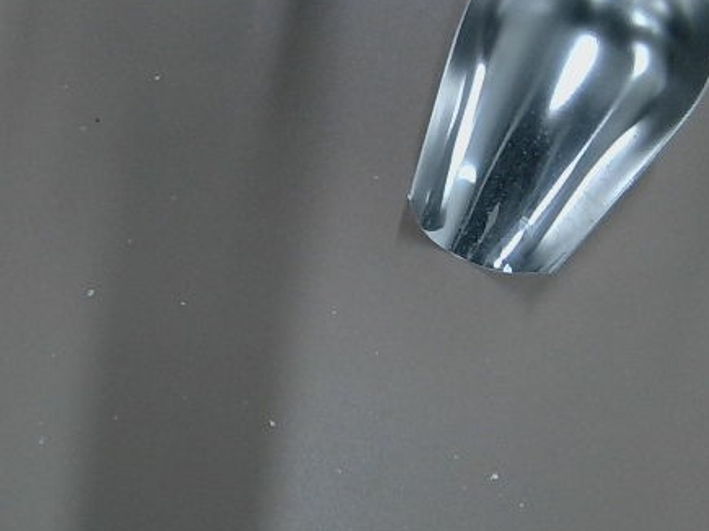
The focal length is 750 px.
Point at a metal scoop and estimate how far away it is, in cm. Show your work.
Pixel: (585, 44)
Opposite edges: (468, 4), (697, 99)
Span in pixels = √((697 - 468)² + (99 - 4)²) = 248 px
Real span ≈ 9.7 cm
Distance from the camera = focal length × real span / span in pixels = 750 × 9.7 / 248 = 29.3 cm
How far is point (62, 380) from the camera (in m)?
0.351
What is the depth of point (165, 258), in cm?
34.6
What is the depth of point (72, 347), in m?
0.350
